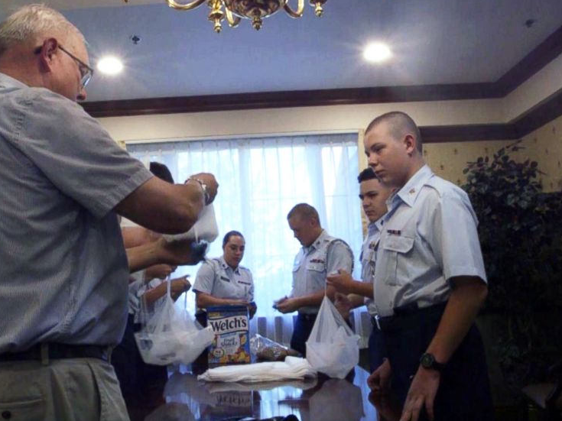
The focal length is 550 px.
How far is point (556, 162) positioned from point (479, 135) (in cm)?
73

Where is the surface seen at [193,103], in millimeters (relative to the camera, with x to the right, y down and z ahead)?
(-783, -952, 4842)

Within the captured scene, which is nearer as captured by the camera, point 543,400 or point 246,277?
point 543,400

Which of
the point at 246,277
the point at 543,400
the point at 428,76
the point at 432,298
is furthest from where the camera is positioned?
the point at 428,76

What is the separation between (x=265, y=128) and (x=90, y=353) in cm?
410

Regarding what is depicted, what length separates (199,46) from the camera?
3792 millimetres

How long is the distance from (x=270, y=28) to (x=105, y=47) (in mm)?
1152

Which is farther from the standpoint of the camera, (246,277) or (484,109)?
(484,109)

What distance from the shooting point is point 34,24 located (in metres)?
1.00

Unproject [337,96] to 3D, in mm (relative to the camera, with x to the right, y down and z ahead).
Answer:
(494, -1000, 4853)

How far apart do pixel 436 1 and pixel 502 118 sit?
6.15 feet

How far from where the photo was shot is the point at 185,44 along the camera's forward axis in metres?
3.75

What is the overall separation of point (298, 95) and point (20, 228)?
4187 millimetres

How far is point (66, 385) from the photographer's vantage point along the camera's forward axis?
855mm

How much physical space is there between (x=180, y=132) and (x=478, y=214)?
256 cm

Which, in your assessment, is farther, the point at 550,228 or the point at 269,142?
the point at 269,142

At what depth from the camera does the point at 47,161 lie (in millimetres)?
853

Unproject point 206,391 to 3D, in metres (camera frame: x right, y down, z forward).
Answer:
(-0.24, 0.58, 1.74)

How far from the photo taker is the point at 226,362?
209 cm

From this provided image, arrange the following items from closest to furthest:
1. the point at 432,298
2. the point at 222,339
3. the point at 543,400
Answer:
the point at 432,298 < the point at 222,339 < the point at 543,400

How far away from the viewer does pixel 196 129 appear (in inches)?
191

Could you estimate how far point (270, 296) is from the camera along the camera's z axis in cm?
472

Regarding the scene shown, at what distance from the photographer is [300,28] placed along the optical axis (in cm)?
362
